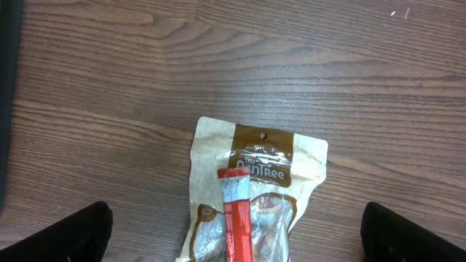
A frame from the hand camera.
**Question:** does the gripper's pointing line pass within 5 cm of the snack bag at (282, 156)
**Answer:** no

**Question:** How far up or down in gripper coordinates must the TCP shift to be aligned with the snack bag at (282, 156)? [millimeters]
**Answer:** down: 68

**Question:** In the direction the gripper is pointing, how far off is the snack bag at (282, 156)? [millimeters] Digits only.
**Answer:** 155

